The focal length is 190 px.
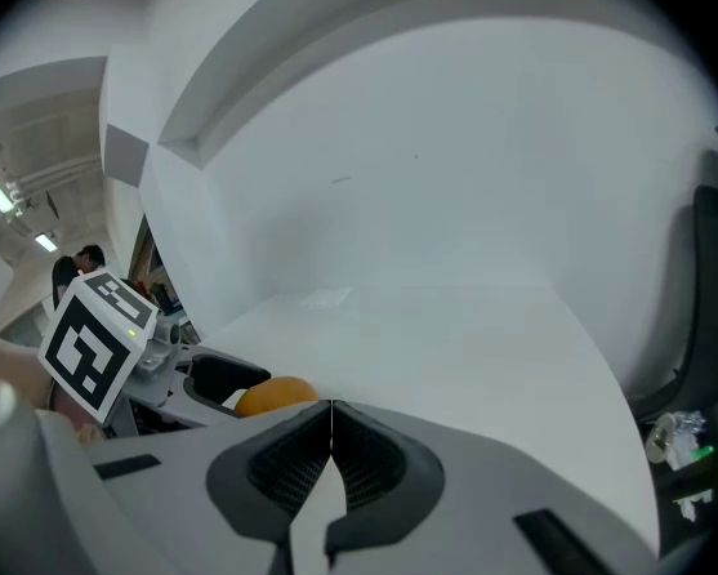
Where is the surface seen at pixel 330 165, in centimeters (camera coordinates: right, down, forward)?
(-6.1, -28.7, 41.8)

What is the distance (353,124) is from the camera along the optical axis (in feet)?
1.176

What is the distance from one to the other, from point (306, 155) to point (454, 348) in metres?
0.520

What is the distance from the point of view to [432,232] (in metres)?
0.398

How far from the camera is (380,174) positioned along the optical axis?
38.8 centimetres

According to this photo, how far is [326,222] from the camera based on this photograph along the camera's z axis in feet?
1.591

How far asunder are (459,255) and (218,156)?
825 mm

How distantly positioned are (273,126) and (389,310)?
56.2 centimetres

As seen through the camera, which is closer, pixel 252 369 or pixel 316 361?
pixel 252 369

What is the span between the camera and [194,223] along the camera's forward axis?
23.30 inches

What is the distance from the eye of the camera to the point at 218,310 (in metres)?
0.679

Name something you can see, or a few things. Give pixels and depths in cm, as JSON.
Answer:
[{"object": "food", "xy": [275, 393], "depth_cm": 16.7}]

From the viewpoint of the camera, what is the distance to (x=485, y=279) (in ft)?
1.273

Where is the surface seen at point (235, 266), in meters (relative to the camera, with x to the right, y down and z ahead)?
(-0.522, -0.098, 0.732)

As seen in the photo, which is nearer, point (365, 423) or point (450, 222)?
point (365, 423)

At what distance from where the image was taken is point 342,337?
1.146 ft

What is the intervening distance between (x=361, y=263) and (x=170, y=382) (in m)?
0.443

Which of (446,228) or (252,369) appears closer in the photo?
(252,369)
